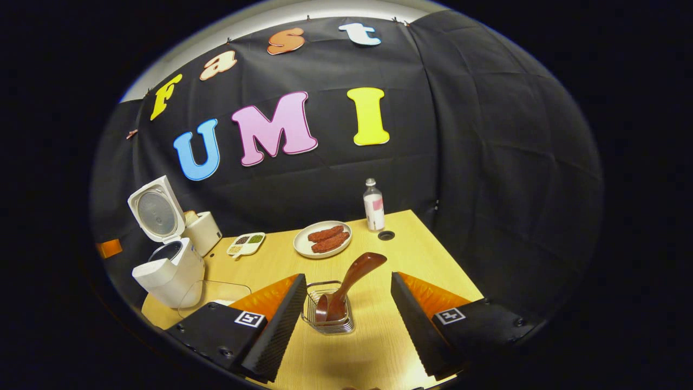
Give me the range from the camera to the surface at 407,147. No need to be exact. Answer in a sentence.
The surface at 407,147 is at a depth of 76 cm.
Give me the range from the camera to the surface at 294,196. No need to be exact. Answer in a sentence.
The surface at 294,196 is at a depth of 76 cm.
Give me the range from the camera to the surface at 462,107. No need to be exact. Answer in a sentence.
The surface at 462,107 is at a depth of 56 cm.
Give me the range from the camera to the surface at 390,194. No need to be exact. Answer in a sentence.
The surface at 390,194 is at a depth of 83 cm.
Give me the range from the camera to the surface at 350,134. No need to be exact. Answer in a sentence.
The surface at 350,134 is at a depth of 71 cm.
